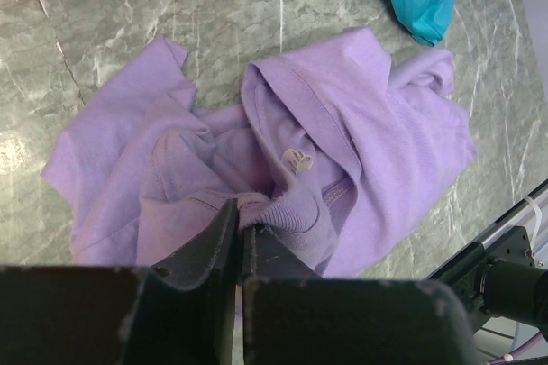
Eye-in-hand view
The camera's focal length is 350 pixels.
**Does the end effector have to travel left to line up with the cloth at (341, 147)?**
No

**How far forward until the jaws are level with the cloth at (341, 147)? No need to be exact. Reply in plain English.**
To be level with the cloth at (341, 147), the gripper must still advance 9cm.

